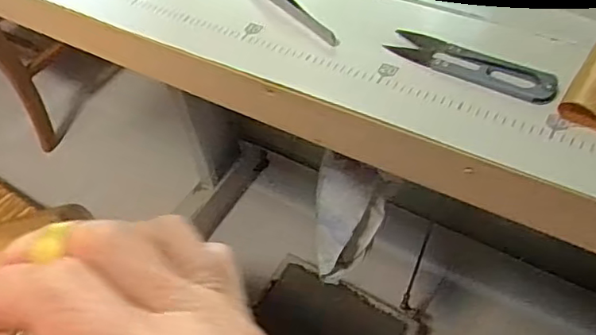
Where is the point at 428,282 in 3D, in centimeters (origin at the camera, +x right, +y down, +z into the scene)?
(23.0, 20.2, 101.3)

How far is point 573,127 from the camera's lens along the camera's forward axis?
300mm

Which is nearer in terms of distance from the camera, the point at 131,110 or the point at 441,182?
the point at 441,182

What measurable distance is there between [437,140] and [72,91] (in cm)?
136.0

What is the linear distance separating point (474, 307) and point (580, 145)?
81.9cm

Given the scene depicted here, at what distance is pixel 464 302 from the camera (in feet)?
3.49

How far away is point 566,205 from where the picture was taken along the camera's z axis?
284mm

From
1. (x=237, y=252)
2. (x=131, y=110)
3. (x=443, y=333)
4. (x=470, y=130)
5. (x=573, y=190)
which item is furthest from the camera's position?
(x=131, y=110)

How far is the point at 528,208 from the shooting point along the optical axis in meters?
0.29

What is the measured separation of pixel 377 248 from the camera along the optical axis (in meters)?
1.09

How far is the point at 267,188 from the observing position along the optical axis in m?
1.23

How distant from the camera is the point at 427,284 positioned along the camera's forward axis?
3.321 feet

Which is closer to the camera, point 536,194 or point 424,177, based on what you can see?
point 536,194

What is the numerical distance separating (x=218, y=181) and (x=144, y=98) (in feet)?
1.65

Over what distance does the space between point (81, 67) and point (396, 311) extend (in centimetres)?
108.2

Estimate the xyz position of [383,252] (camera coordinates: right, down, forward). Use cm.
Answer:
(16.1, 16.1, 108.2)

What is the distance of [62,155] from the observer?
1373mm

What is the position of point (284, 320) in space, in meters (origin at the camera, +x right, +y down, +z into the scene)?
(-0.023, 0.263, 0.988)

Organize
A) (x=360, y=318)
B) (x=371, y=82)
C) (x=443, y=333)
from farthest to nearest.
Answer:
(x=443, y=333)
(x=360, y=318)
(x=371, y=82)

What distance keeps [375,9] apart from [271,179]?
0.86m

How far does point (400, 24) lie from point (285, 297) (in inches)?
28.00

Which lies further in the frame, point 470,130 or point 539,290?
point 539,290

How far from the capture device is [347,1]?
1.294 feet
